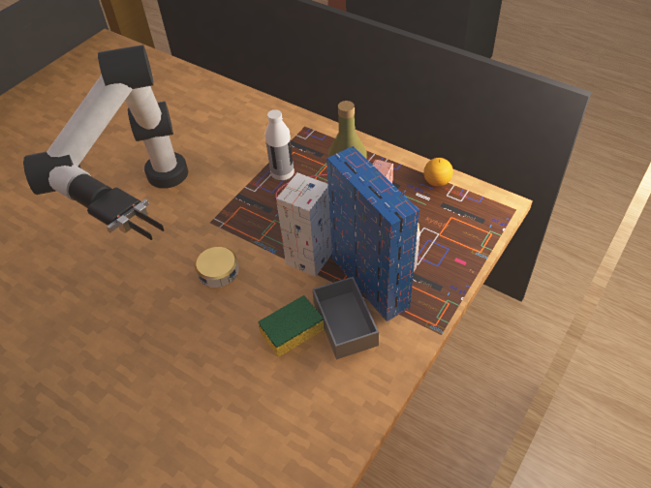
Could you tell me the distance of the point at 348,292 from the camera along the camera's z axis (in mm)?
1281

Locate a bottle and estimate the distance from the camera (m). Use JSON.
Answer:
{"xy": [278, 146], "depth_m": 1.420}

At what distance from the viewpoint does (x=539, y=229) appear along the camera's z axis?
179.6 centimetres

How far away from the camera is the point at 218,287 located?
1.302 m

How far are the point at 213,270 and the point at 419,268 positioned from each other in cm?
41.5

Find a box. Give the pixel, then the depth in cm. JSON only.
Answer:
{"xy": [372, 231], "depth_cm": 109.9}

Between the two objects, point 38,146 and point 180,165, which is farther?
point 38,146

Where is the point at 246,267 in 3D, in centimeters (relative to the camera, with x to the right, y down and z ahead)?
(-16.2, 4.9, 133.8)

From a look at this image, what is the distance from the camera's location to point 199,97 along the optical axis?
1.711 meters

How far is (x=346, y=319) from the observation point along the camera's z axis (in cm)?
124.2

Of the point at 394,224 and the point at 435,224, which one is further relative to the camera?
the point at 435,224

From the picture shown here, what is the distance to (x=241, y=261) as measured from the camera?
4.425 feet

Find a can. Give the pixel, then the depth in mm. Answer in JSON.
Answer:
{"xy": [216, 266], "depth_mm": 1299}

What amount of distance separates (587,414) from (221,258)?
115.8cm

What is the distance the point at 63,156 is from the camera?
3.802 ft

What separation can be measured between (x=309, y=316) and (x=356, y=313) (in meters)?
0.098

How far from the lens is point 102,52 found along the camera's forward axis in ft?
3.759

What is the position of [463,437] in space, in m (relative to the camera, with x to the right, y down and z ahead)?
(0.382, 0.535, 1.776)

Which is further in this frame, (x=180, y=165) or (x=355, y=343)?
(x=180, y=165)

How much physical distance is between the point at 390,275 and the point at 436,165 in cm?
39.7
